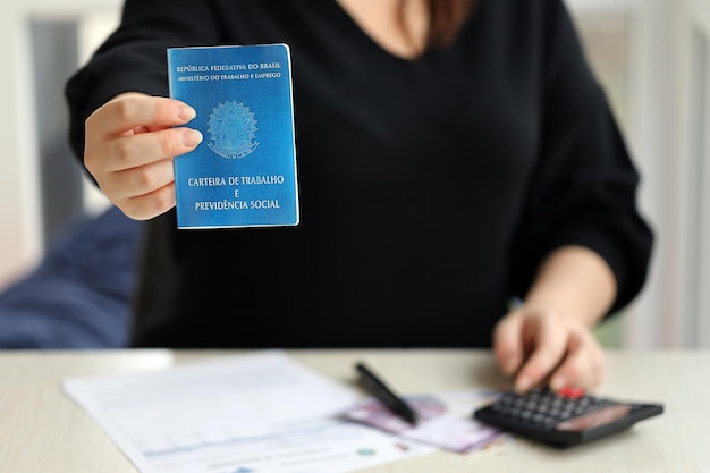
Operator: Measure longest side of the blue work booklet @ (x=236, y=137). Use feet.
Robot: That's around 0.4 feet.
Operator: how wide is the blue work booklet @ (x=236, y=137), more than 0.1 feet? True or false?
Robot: True.
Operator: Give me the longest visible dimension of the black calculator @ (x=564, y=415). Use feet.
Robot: It's about 0.5 feet long.
